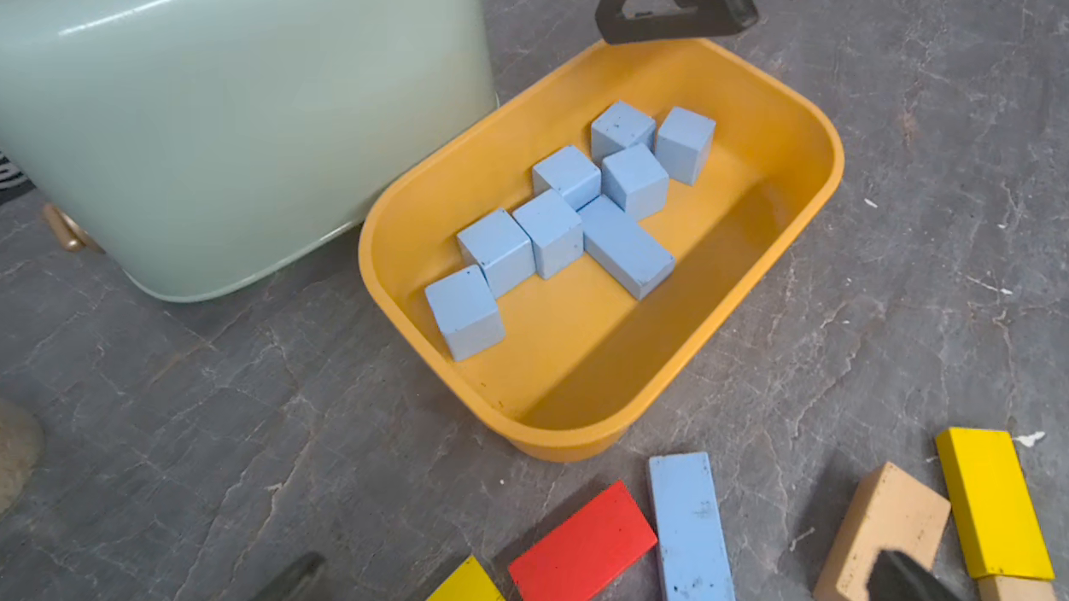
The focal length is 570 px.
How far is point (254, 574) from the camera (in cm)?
25.1
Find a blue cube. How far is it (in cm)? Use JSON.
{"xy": [546, 216], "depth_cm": 32.0}
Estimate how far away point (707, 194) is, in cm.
37.2
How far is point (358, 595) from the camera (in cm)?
24.8
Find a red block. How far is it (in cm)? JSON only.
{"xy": [585, 553], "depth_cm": 24.5}
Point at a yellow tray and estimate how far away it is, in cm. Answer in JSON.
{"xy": [591, 354], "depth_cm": 30.8}
